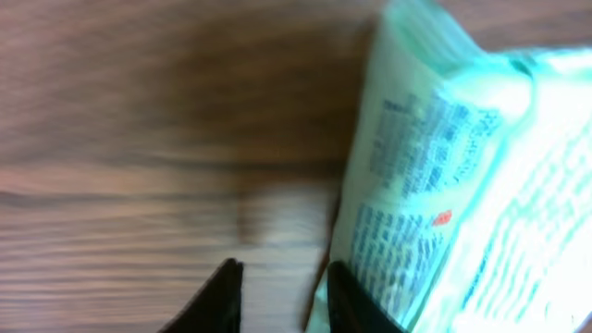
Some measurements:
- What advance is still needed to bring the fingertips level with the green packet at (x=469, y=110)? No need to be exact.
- 1cm
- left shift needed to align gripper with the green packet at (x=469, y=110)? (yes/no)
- No
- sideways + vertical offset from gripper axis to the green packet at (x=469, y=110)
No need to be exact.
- Right: 5cm and up: 5cm
